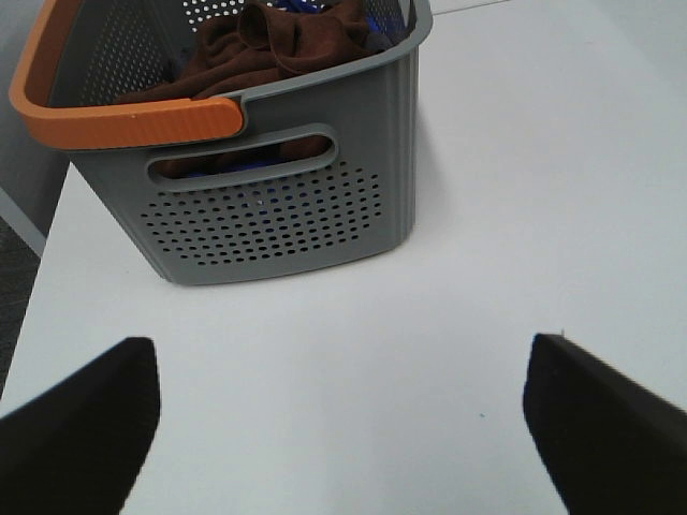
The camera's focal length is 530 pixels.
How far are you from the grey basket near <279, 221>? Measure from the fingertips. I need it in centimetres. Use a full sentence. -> The gap between the jaw tips and the grey basket near <279, 221> is about 27.2 cm.
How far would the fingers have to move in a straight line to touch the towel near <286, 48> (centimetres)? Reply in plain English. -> Straight-line range from the fingertips to the towel near <286, 48>: 37.1 cm.
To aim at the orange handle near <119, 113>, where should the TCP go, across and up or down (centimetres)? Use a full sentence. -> The end effector points straight at the orange handle near <119, 113> after shifting 12.0 cm to the left and 3.0 cm up.
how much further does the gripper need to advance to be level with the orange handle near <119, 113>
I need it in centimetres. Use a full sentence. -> The gripper's remaining advance to be level with the orange handle near <119, 113> is 20.1 cm.
